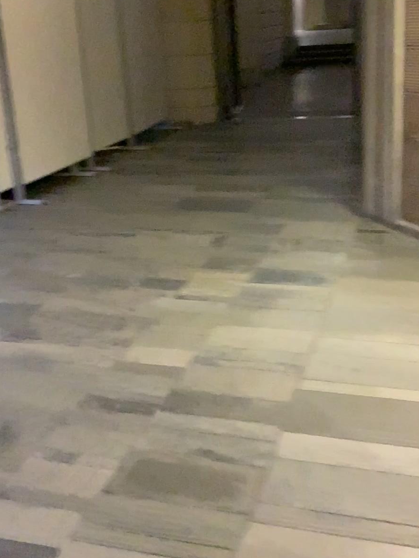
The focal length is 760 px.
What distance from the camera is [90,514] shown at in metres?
2.19

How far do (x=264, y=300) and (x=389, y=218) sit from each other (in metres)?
1.41

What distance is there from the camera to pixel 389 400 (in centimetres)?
269

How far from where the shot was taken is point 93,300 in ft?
12.5

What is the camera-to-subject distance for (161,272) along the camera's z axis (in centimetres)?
413

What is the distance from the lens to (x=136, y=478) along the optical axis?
2333 millimetres

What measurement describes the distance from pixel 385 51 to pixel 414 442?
262 centimetres

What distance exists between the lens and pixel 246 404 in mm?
2720

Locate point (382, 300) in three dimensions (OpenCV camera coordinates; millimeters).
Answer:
(803, 99, 3559)

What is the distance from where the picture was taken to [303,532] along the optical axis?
207 centimetres

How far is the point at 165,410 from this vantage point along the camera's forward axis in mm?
2709

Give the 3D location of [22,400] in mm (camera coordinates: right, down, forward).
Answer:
(-694, 448, 2856)

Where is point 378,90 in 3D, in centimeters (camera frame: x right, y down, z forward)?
(100, -111, 443)

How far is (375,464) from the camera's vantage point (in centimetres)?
234
